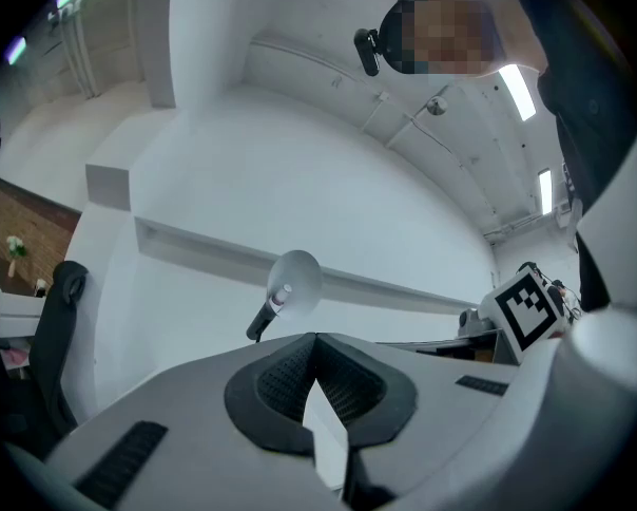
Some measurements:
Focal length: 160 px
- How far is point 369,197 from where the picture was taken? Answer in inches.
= 45
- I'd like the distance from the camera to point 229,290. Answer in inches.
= 30
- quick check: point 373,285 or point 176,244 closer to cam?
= point 176,244
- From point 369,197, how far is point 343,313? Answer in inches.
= 34
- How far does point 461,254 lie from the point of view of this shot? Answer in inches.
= 65
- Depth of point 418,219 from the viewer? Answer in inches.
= 54
